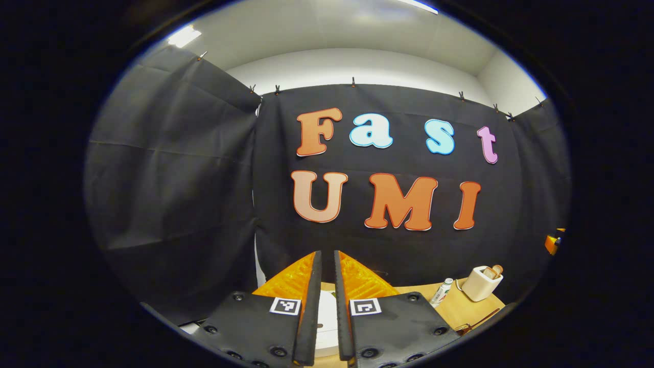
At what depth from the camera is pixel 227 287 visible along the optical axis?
0.628 m

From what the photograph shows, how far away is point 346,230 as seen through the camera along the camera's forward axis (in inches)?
31.76

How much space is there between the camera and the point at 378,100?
784mm

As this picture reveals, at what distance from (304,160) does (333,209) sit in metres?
0.344

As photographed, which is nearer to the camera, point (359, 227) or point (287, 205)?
point (359, 227)

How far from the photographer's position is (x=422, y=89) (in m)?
0.723

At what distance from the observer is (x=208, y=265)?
0.551 meters

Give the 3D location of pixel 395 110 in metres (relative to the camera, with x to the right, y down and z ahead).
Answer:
(0.367, -0.469, 0.758)

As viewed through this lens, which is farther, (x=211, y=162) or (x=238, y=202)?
(x=238, y=202)

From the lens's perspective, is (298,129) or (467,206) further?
(298,129)

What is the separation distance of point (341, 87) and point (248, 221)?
43.46 inches

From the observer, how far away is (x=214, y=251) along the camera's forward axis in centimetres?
61.8

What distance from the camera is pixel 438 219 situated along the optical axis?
677 mm

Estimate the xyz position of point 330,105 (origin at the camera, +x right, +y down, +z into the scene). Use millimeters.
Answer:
(14, -534, 854)

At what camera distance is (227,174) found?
0.734 meters

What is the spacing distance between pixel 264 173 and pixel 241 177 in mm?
147

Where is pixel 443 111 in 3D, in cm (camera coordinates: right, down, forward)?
(67.4, -49.5, 68.0)

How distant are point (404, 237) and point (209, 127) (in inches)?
45.55

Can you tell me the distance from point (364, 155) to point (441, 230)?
607mm

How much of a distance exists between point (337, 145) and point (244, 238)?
82.0cm

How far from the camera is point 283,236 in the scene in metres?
0.925
